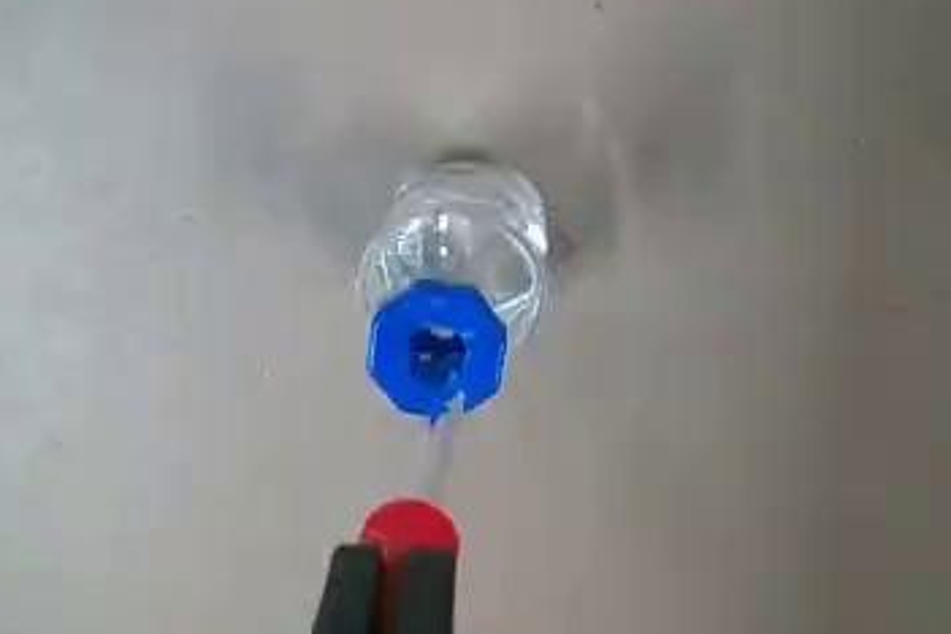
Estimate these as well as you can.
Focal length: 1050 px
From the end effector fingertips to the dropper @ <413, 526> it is 11 mm.
